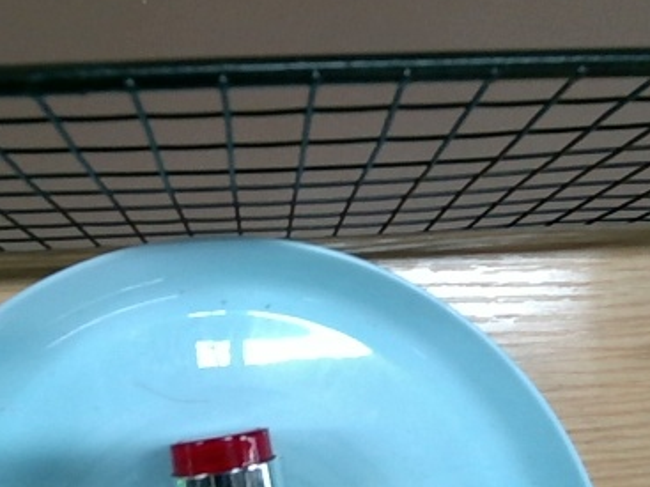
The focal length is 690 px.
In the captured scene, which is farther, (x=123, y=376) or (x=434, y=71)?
(x=123, y=376)

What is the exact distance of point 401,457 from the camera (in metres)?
0.18

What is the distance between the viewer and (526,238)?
0.21 meters

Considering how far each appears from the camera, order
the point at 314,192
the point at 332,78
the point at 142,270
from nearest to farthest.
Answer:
the point at 332,78, the point at 142,270, the point at 314,192

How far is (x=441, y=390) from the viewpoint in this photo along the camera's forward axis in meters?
0.18

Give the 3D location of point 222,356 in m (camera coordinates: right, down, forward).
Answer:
(-0.027, 0.029, 0.175)

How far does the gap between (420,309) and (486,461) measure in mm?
44

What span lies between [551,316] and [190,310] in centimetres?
10.6

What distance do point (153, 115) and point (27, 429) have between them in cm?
8.9

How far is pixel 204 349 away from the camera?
6.87 inches

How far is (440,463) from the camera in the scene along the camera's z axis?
178 millimetres

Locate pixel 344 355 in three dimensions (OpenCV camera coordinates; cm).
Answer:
(0.5, 3.0, 18.0)

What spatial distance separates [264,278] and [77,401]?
0.06m

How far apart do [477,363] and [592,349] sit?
0.159 feet

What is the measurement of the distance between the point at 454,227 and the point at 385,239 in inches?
0.82

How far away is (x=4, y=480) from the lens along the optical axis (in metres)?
0.16

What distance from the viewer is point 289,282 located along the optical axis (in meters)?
0.18

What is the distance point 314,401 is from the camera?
0.581 feet

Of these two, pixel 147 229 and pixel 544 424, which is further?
pixel 147 229

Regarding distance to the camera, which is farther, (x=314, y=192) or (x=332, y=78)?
(x=314, y=192)

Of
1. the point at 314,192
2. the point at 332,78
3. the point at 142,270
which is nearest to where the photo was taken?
the point at 332,78

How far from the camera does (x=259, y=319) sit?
0.18 meters

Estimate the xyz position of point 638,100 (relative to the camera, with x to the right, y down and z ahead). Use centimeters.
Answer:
(5.4, -2.4, 12.3)
